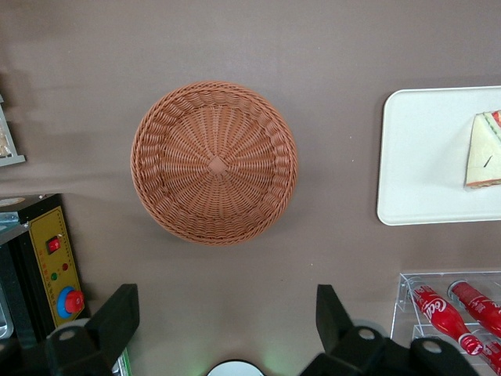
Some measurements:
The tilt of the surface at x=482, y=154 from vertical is 16 deg.
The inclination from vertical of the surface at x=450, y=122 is 90 deg.
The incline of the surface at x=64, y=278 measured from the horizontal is 90 deg.
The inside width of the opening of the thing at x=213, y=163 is 0.273 m.
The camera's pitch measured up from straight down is 14 deg.
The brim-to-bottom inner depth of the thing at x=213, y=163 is 0.050 m.
